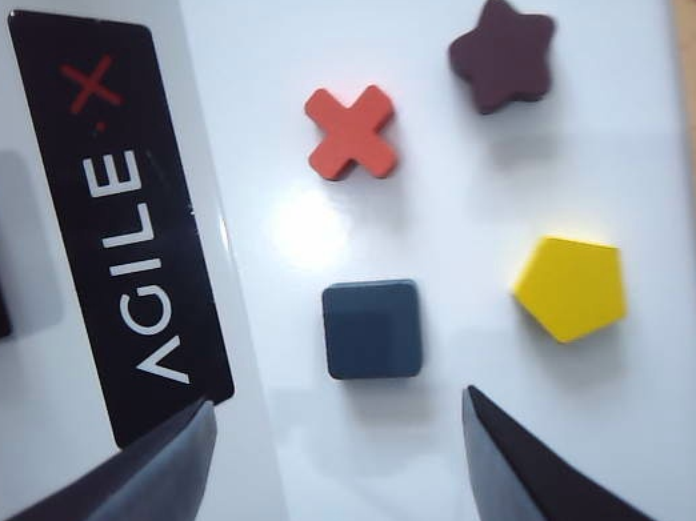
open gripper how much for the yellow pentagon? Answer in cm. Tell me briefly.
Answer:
The width of the yellow pentagon is 3 cm.
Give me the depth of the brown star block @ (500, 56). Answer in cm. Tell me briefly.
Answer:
The brown star block @ (500, 56) has a depth from the camera of 19 cm.
